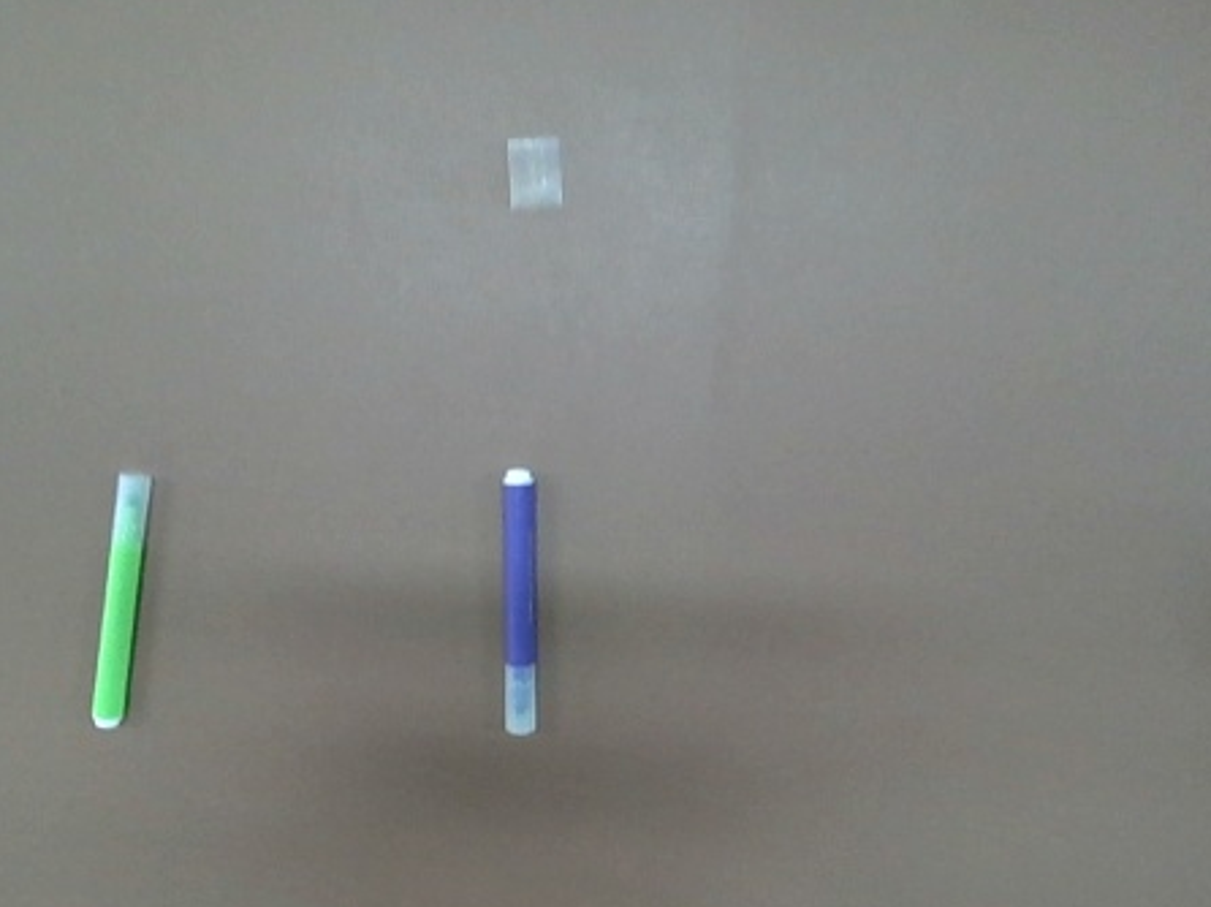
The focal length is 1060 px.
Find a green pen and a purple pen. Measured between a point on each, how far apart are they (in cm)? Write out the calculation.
Green pen: at (137, 484), depth ≈ 52.2 cm
Purple pen: at (517, 484), depth ≈ 50.9 cm
Difference across the image ≈ 18.9 cm
Depth difference = 52.2 − 50.9 = 1.3 cm
Straight-line distance = √(difference across the image² + depth difference²) = √(18.9² + 1.3²) = 18.9 cm
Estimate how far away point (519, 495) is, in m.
0.510
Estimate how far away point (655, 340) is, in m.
0.502
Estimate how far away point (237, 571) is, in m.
0.531
